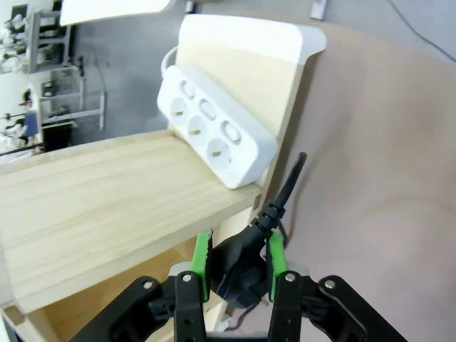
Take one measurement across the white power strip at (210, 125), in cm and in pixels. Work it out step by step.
Physical size ≈ 7.7 cm
Endpoints: (191, 146), (234, 100)
Apparent size = √((234 − 191)² + (146 − 100)²) = 63 px
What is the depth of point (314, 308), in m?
0.094
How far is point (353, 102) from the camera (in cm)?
25.8
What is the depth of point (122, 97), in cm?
269.2
